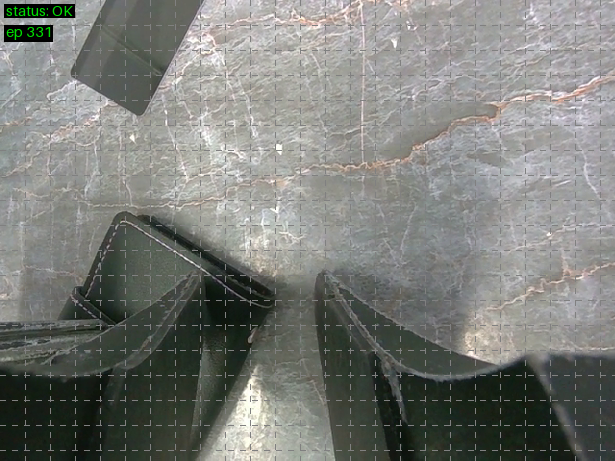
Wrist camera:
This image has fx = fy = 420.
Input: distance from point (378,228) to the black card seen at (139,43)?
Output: 5 in.
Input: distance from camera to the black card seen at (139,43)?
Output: 7 in.
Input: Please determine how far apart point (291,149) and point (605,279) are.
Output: 4 in.
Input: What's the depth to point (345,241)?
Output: 6 in.
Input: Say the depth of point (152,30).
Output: 7 in.
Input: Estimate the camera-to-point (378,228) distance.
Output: 6 in.
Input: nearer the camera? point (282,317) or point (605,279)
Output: Point (605,279).
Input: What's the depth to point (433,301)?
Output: 6 in.
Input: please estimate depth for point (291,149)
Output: 6 in.
